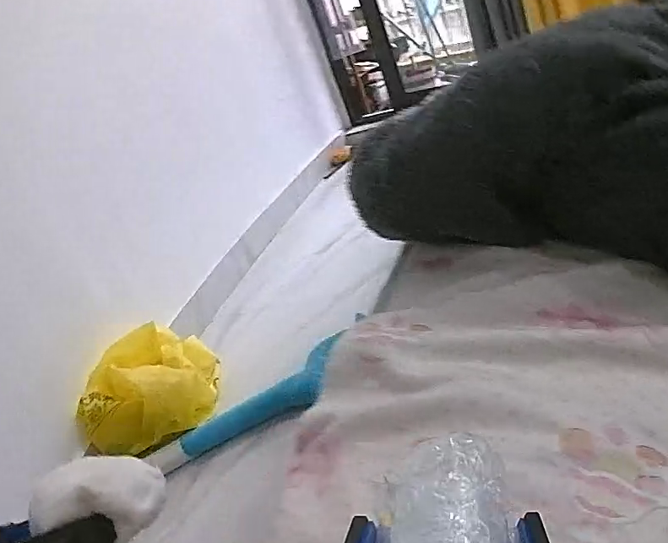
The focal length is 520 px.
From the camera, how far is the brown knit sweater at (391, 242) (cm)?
I can't answer that: there isn't a brown knit sweater in the photo.

